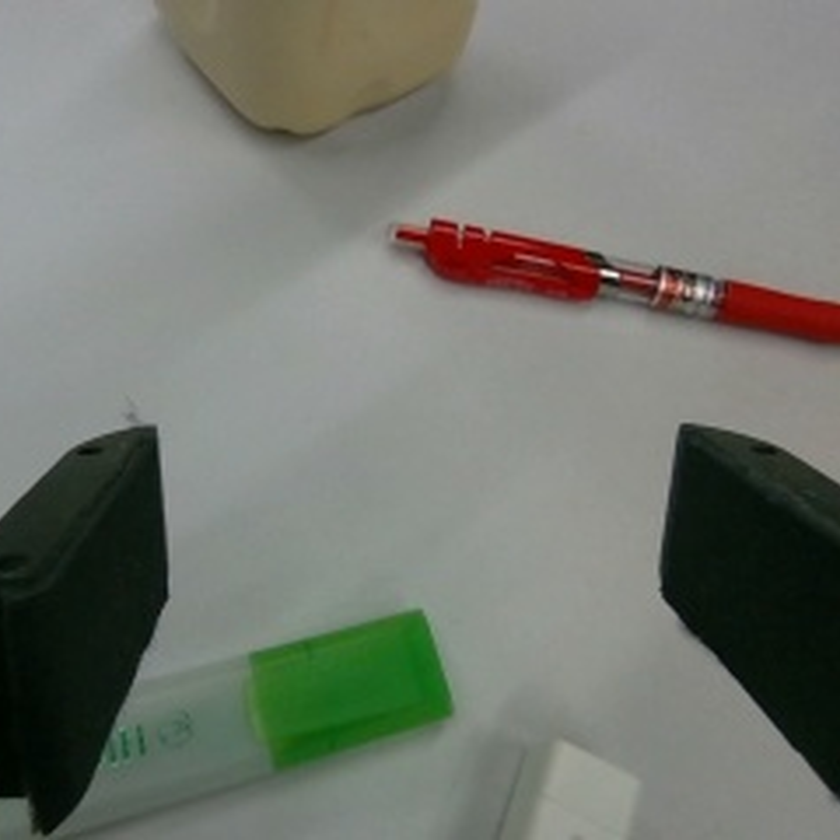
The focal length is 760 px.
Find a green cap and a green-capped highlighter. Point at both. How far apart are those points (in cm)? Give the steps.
Green cap: at (351, 684), depth ≈ 15.8 cm
Green-capped highlighter: at (225, 722), depth ≈ 15.3 cm
Difference across the image ≈ 2.6 cm
Depth difference = 15.8 - 15.3 = 0.5 cm
Total distance = √(difference across the image² + depth difference²) = √(2.6² + 0.5²) = 2.6 cm
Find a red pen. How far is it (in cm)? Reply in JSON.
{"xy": [474, 253], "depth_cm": 21.3}
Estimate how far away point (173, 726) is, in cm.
15.1
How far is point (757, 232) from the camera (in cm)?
23.9
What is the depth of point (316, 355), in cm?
20.5
